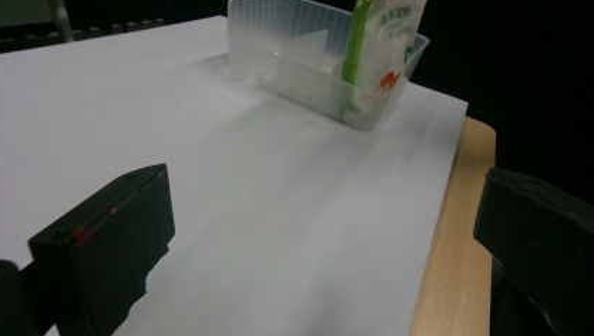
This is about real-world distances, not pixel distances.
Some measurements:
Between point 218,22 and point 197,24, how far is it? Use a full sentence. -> Measured point to point, point 197,24 and point 218,22 are 0.053 m apart.
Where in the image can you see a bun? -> This image doesn't seem to have a bun in it.
